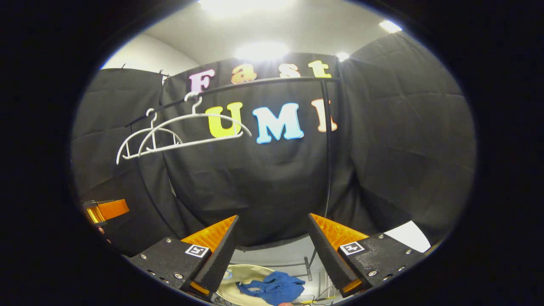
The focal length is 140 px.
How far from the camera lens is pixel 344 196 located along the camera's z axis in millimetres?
1188

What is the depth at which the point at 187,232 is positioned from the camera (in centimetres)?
94.1

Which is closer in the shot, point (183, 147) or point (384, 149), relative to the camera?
point (384, 149)

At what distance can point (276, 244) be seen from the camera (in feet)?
3.598

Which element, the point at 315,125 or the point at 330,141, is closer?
the point at 330,141

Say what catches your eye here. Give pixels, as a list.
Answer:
- hamper [242,274]
- blue garment [272,287]
- white cabinet [410,236]

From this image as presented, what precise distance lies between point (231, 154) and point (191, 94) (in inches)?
29.55

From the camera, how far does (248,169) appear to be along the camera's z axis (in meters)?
1.074

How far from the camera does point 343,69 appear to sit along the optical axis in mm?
905

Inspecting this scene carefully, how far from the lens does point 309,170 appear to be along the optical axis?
1097 mm

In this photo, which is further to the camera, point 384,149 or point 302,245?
point 302,245

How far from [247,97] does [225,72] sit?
0.409 metres

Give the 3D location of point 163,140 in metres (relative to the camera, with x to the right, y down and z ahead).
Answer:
(-1.019, -0.168, 0.961)

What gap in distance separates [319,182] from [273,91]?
981 millimetres

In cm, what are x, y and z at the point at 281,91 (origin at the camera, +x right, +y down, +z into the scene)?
(6.9, -62.6, 104.6)

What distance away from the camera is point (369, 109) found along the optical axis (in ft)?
2.545

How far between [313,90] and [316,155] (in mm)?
650

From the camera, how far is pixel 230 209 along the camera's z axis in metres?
1.094
